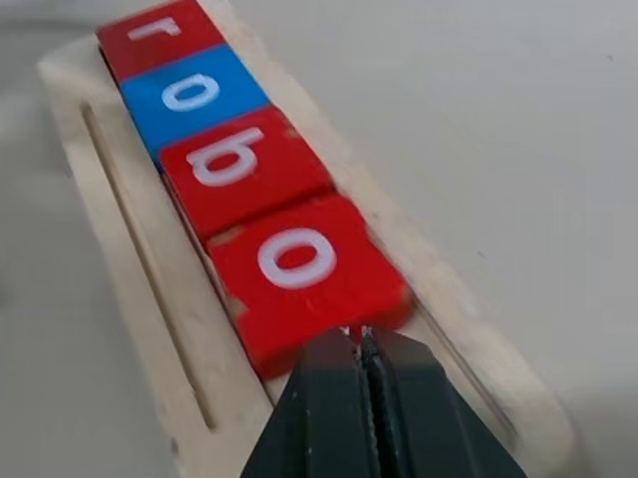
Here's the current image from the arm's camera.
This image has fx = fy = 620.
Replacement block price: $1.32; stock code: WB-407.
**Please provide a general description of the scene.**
A light wooden holder rests on a pale surface and carries a row of three red blocks and one blue block. Each block bears a white letter, and together they spell "robo". The dark tips of a gripper are visible at the bottom of the photo.

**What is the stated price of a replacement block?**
The stated price of a replacement block is $1.32.

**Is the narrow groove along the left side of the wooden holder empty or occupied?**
The narrow groove along the left side is empty.

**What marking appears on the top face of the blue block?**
A white letter "o"

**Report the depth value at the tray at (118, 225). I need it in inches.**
approx. 5.2 in

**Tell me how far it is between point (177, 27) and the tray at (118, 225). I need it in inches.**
approx. 2.6 in

